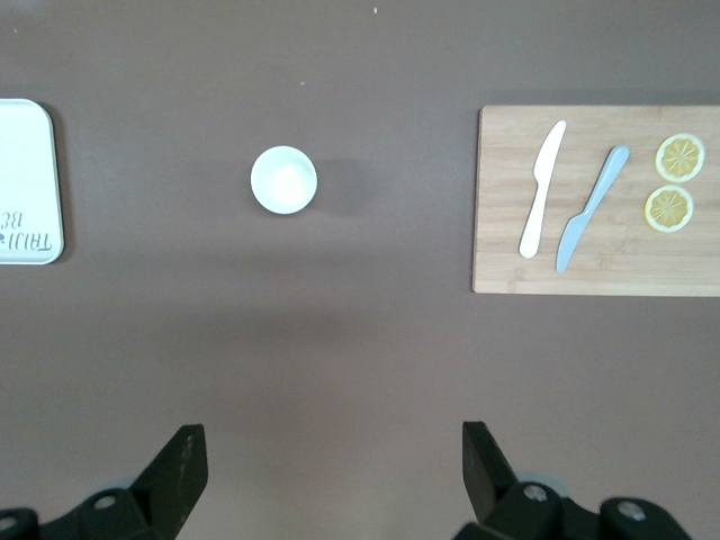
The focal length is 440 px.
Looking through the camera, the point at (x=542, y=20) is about 53.4 cm away.
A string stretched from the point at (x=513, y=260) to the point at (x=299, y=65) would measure 37.5 cm.
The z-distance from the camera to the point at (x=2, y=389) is 64.2 cm.
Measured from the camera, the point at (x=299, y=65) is 55.6 cm away.
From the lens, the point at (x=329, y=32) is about 54.8 cm away.
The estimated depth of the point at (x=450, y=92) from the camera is 55.2 cm.
